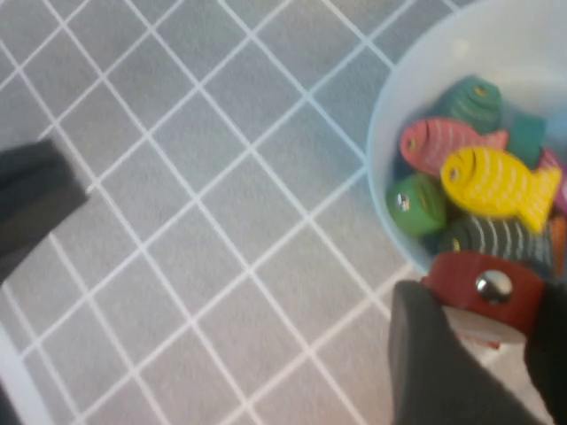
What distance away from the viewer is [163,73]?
0.295 metres

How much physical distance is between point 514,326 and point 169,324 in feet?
0.636

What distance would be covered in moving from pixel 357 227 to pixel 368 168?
2.03 inches

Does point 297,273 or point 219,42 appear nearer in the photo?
point 297,273

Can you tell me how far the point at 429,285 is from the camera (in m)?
0.118

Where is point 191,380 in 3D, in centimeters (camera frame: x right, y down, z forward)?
(-4.1, 7.9, 26.1)

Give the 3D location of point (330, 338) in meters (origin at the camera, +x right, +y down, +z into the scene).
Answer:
(0.025, 0.055, 0.244)

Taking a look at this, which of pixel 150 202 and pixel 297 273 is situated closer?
pixel 297 273

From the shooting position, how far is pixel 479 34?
0.709ft

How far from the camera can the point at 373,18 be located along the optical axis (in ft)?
0.867

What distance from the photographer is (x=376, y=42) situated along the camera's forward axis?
26.2 centimetres

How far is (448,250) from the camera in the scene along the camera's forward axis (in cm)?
20.8

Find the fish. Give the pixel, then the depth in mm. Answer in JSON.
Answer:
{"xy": [498, 188], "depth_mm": 196}

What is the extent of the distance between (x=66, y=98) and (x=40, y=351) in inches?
5.64

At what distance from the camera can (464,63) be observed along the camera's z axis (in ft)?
0.744

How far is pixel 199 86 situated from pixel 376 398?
0.180 m

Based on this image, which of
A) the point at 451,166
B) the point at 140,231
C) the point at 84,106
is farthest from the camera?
the point at 84,106

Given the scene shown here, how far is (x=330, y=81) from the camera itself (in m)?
0.265
